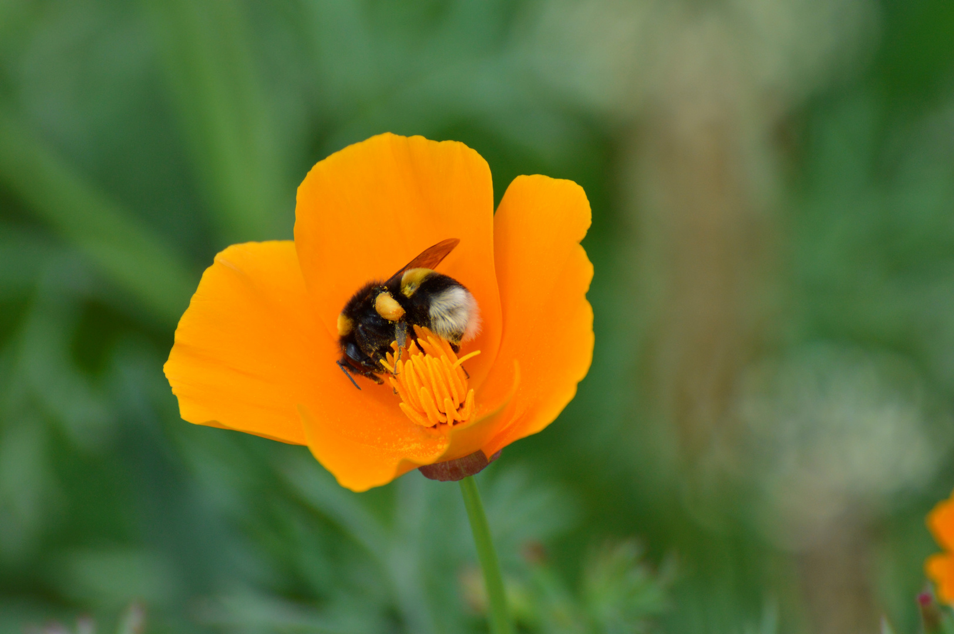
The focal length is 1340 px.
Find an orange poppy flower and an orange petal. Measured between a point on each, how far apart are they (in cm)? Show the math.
Orange poppy flower: pixel (371, 238), depth ≈ 15.8 cm
Orange petal: pixel (540, 302), depth ≈ 14.1 cm
Gap in the image plane ≈ 2.1 cm
Depth gap = 15.8 - 14.1 = 1.7 cm
Distance = √(gap in the image plane² + depth gap²) = √(2.1² + 1.7²) = 2.7 cm
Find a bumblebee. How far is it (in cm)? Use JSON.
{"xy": [403, 312], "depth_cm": 15.8}
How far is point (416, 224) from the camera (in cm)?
15.6
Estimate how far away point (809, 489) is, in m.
0.232
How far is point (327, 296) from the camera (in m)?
0.156
